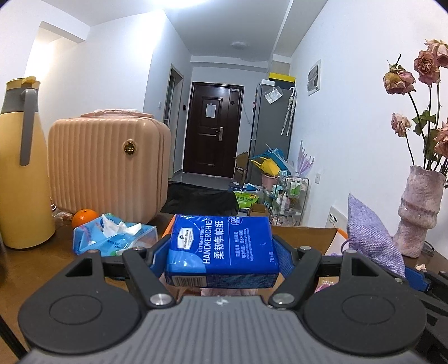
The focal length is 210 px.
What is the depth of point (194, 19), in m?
2.344
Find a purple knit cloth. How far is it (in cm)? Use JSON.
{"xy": [369, 237], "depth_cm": 14.3}
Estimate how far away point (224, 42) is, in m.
3.125
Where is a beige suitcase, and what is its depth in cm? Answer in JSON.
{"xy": [109, 158], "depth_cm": 37.0}
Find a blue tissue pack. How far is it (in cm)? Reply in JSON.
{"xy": [213, 252], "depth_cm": 12.3}
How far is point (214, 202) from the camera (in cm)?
120.4
